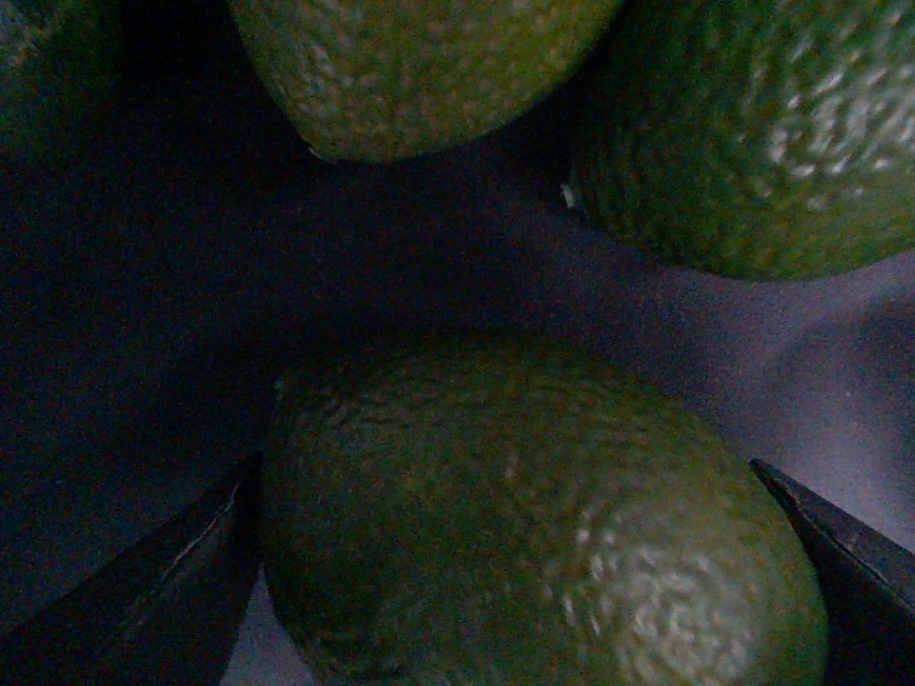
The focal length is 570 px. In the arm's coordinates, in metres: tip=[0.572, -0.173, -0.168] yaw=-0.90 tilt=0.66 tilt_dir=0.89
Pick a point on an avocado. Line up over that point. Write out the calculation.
Avocado: at (529, 515)
Where the gripper would land: (502, 477)
Gap right in the image ≈ 0.006 m
Gap up in the image ≈ 0.000 m
Image right, in the arm's axes = (cos(yaw), sin(yaw)) = (cos(-0.90), sin(-0.90)) = (0.622, -0.783)
Image up, in the arm's axes = (-sin(yaw), cos(yaw)) = (0.783, 0.622)
Move = gap right · image right + gap up · image up = 0.006 · (0.622, -0.783) + 0.000 · (0.783, 0.622) = (0.004, -0.005) m
Target = tip + move = (0.572, -0.173) + (0.004, -0.005) = (0.576, -0.178) m
Length of the move = √(0.004² + (-0.005)²) = 0.006 m
Lined up before the move (within 0.02 m)? 0.006 < 0.02, so yes
